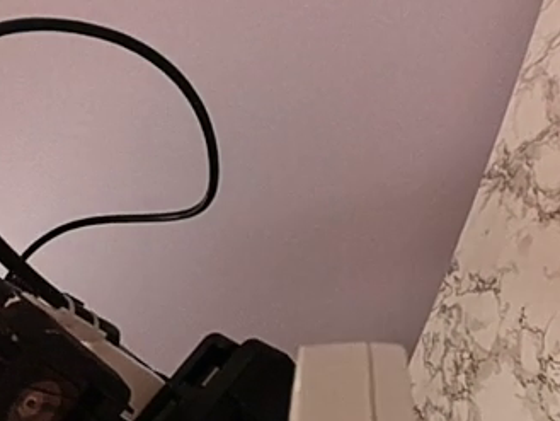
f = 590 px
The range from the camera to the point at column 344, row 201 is 30.3 inches.
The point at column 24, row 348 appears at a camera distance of 4.4 inches.
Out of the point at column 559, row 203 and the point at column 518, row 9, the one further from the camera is the point at column 518, row 9.
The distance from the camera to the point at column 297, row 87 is 30.4 inches.
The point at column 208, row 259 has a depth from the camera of 30.6 inches.
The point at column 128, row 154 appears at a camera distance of 30.6 inches.
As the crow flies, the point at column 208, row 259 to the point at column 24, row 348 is 26.2 inches.
